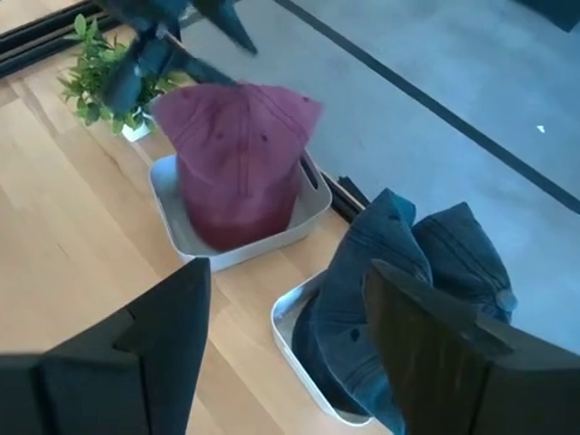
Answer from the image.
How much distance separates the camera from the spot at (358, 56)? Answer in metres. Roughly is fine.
Approximately 2.00 m

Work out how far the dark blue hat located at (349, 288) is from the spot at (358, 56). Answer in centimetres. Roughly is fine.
Approximately 189 cm

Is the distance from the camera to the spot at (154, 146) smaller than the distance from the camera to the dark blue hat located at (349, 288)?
No

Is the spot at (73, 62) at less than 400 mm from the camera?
No

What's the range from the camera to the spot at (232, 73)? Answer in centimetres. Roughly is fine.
Approximately 185 cm

